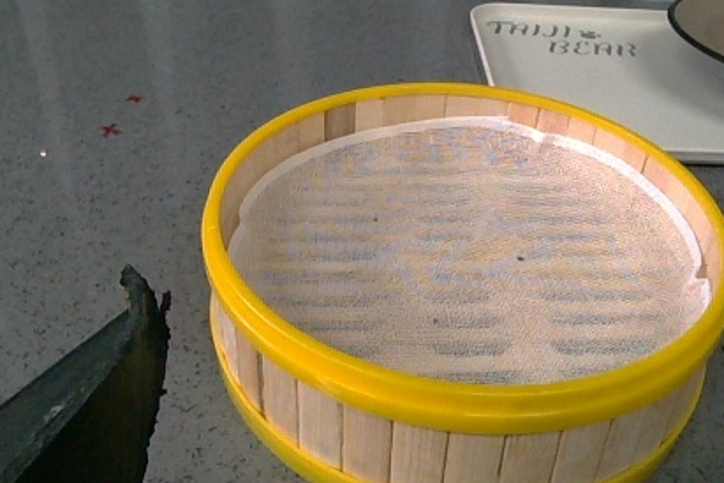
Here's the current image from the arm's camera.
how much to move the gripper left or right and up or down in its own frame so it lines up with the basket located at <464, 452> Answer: 1.4 cm right and 11.3 cm down
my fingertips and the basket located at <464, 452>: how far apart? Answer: 13.3 cm
